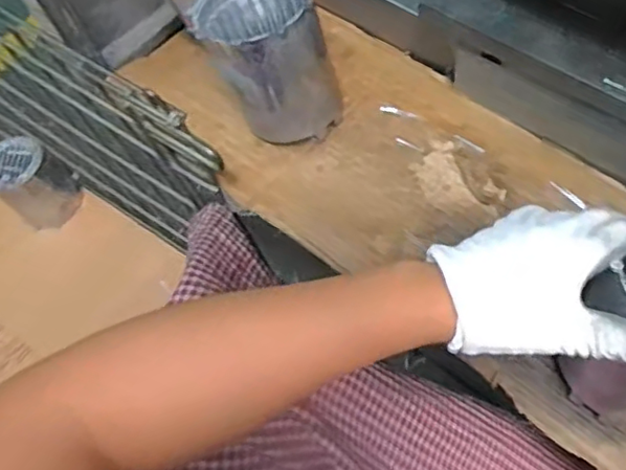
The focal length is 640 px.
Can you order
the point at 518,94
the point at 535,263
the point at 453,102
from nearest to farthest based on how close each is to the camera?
the point at 535,263 → the point at 518,94 → the point at 453,102

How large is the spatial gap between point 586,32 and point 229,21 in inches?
11.33

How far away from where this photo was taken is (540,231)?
375mm

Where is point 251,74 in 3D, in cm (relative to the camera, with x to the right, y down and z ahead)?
(-4.4, -12.2, 48.6)

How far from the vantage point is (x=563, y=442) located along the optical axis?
432 millimetres

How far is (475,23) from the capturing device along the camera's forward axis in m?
0.478

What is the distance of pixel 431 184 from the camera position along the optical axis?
53.0cm

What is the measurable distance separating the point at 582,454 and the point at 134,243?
79.3cm

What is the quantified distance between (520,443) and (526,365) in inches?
5.69

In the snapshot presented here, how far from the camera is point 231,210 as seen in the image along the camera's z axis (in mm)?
563

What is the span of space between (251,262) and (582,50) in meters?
0.313

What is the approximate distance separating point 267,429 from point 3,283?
2.335ft

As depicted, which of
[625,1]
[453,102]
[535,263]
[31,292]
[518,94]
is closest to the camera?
[535,263]

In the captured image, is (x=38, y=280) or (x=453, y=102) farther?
(x=38, y=280)

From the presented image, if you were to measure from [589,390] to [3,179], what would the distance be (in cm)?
81.5

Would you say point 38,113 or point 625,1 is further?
point 38,113

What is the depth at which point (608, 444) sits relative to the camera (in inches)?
16.63

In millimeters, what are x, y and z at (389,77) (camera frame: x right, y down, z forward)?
(73, -148, 585)

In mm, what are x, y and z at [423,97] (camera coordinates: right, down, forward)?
(102, -126, 568)

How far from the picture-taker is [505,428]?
1.817 feet

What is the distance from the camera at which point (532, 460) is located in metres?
0.553

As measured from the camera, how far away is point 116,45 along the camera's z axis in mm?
668

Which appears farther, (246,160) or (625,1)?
(246,160)
